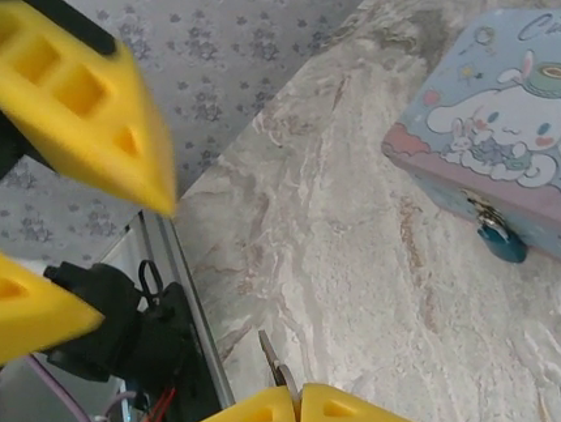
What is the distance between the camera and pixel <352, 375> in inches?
Approximately 14.3 inches.
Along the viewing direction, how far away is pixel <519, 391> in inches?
Approximately 11.1 inches.
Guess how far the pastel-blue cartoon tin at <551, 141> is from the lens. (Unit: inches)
Approximately 10.5 inches.
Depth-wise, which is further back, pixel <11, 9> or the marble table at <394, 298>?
The marble table at <394, 298>.
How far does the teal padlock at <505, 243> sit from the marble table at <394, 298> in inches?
Approximately 3.7 inches.
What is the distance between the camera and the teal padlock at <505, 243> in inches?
Approximately 12.2 inches.
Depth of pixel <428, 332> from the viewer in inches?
Approximately 13.4 inches.
